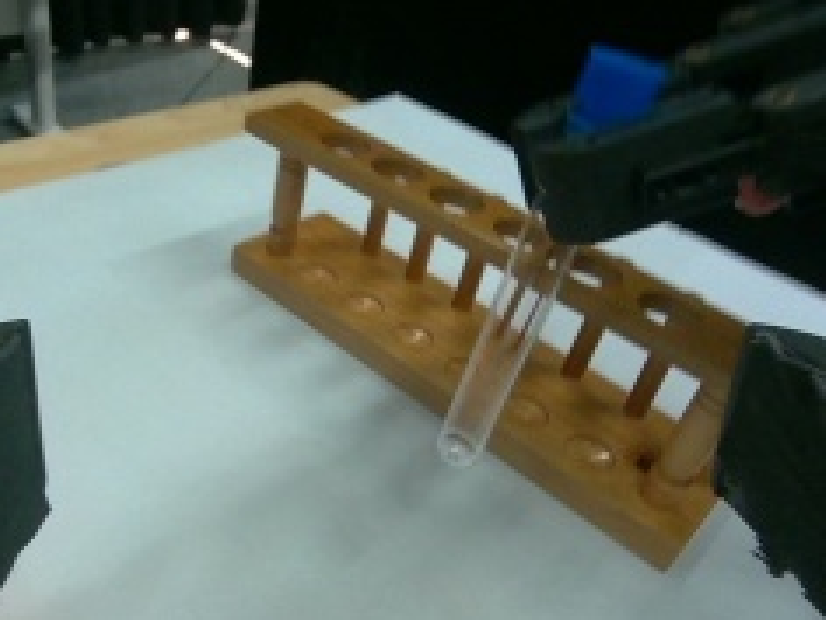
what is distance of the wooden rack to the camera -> Around 0.304 metres.
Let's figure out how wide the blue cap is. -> Around 0.016 metres.
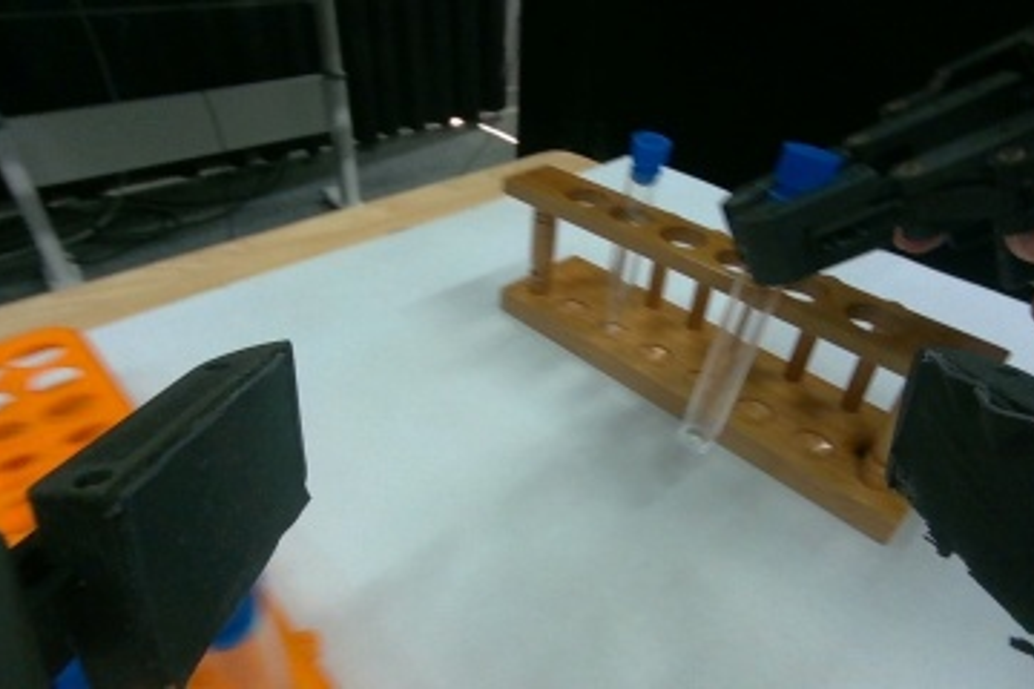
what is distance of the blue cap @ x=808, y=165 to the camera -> Around 0.177 metres.
